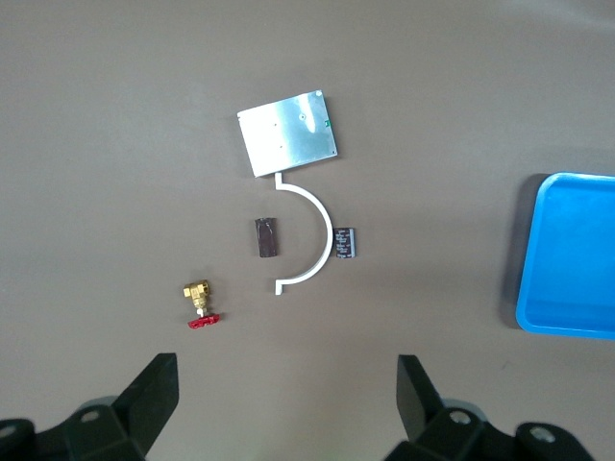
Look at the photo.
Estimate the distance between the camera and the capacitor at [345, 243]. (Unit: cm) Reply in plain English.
The distance between the lens and the capacitor at [345, 243] is 59.9 cm.
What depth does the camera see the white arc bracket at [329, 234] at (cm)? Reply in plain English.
The white arc bracket at [329, 234] sits 59.5 cm from the camera.
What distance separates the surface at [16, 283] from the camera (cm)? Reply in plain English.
Measured from the camera, the surface at [16, 283] is 63.6 cm away.
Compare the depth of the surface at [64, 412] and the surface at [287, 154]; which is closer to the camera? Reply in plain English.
For the surface at [64, 412] versus the surface at [287, 154], closer to the camera is the surface at [287, 154].
